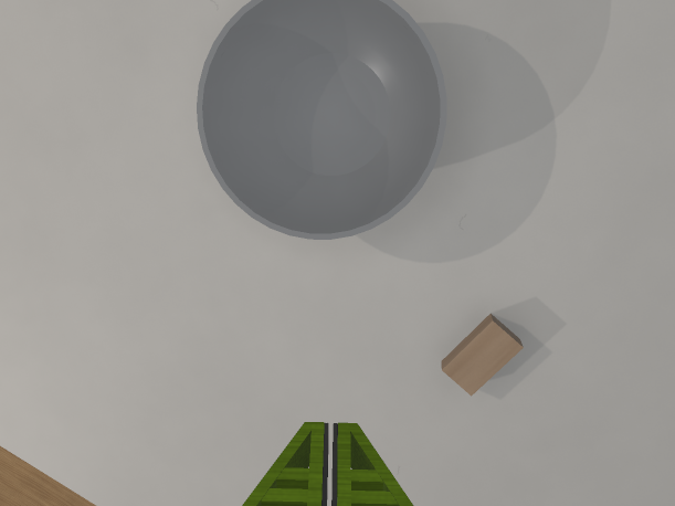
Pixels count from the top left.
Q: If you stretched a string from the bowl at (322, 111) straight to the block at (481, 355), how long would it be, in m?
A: That's roughly 0.158 m.
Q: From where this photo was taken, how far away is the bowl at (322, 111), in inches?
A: The camera is 12.4 in from the bowl at (322, 111).
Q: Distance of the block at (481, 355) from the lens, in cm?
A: The block at (481, 355) sits about 31.9 cm away.
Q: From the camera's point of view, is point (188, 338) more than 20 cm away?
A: yep
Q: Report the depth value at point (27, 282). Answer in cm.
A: That's 37.1 cm.
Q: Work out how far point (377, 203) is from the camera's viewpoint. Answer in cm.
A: 29.6 cm.
